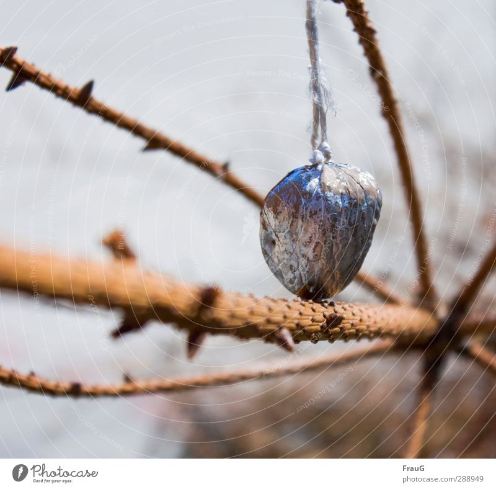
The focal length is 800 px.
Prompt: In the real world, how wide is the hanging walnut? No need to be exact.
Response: around 3 cm

